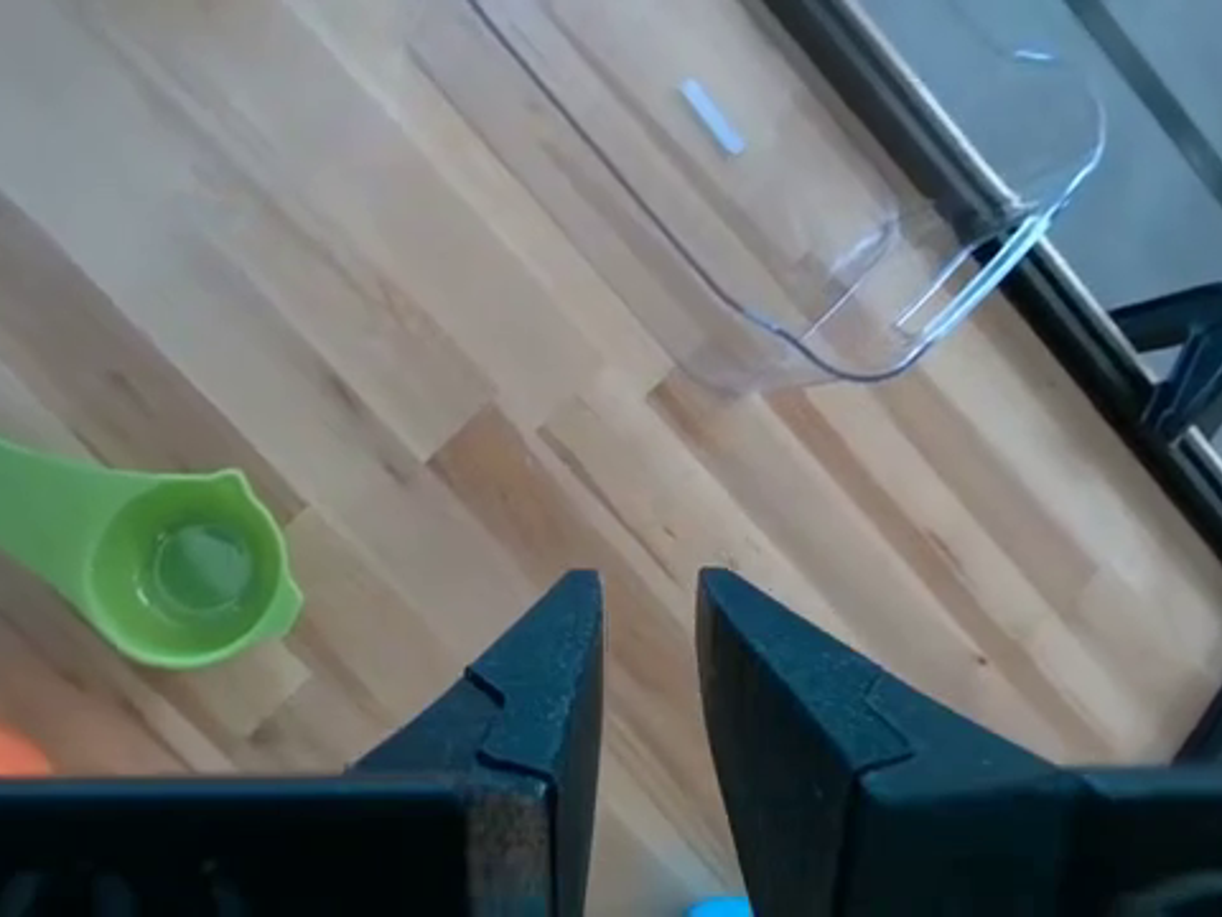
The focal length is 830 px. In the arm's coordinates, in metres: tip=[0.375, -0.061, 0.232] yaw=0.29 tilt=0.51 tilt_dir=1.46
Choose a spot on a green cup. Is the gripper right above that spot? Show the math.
Green cup: pixel (154, 546)
Spot straight below the gripper: (482, 564)
Error right in the image ≈ -0.124 m
Error up in the image ≈ 0.007 m
Image right, in the arm's axes = (cos(yaw), sin(yaw)) = (cos(0.29), sin(0.29)) = (0.958, 0.286)
Image up, in the arm's axes = (-sin(yaw), cos(yaw)) = (-0.286, 0.958)
Move = error right · image right + error up · image up = -0.124 · (0.958, 0.286) + 0.007 · (-0.286, 0.958) = (-0.121, -0.029) m
Goal = tip + move = (0.375, -0.061) + (-0.121, -0.029) = (0.254, -0.090) m
Distance to move = √((-0.121)² + (-0.029)²) = 0.124 m
Lined up (within 0.02 m)? 0.124 ≥ 0.02, so no
